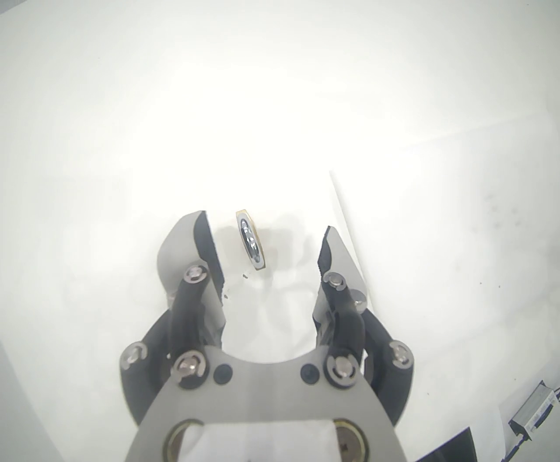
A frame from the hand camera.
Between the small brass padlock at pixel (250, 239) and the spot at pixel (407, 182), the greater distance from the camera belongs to the spot at pixel (407, 182).
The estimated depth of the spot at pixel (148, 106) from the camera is 7.0 inches.
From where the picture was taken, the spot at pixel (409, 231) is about 7.6 inches away.
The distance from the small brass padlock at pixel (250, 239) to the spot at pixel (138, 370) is 3.0 inches.
